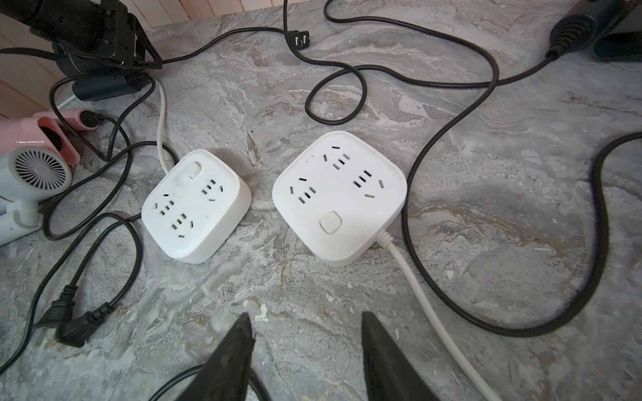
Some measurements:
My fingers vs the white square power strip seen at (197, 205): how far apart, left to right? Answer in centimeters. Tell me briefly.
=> Just about 11.2 cm to the left.
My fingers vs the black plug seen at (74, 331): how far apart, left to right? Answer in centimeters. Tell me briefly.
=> Just about 22.5 cm to the left.
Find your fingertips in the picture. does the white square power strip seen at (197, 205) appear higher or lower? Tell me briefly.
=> In the picture, the white square power strip seen at (197, 205) appears higher than the fingertips.
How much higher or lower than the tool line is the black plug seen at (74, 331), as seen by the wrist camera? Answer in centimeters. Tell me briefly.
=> Just 11.6 cm down.
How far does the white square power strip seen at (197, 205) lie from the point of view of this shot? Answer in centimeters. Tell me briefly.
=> About 22.5 cm from the camera.
